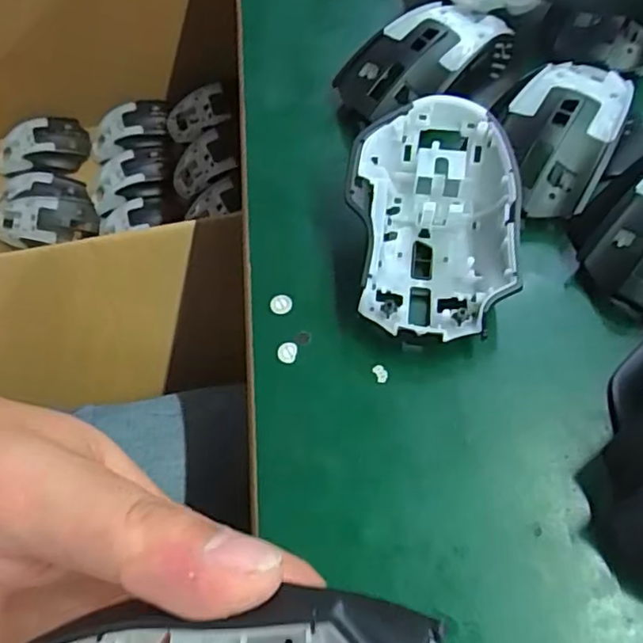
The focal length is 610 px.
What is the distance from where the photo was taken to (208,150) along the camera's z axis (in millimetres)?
699

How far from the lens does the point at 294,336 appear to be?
289mm

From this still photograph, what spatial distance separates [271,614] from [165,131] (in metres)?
0.71

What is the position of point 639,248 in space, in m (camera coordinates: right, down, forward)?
(0.141, -0.033, 0.272)

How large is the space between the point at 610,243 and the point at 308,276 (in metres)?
0.14

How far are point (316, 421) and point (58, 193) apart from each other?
56.4 cm

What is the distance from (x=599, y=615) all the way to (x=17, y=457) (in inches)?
8.11

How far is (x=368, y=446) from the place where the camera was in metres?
0.26

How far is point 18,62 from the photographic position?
0.70 metres

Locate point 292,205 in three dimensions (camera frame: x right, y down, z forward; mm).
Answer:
(-15, -62, 328)

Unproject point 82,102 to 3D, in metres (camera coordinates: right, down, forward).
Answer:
(-0.292, -0.268, 0.751)

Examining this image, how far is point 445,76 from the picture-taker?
320mm

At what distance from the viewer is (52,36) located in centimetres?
67.4

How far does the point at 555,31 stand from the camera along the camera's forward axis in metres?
0.35

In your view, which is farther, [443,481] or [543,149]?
[543,149]

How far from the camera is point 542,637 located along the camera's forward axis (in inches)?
8.80

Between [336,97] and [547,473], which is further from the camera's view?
[336,97]

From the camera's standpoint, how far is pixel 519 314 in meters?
0.29

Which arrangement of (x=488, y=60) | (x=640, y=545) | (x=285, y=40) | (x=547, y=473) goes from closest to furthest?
(x=640, y=545) → (x=547, y=473) → (x=488, y=60) → (x=285, y=40)

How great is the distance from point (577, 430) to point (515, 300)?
0.217ft

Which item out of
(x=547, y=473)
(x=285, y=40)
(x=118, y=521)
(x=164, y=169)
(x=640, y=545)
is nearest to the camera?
(x=118, y=521)

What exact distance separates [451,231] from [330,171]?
0.255 feet

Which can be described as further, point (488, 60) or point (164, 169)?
point (164, 169)
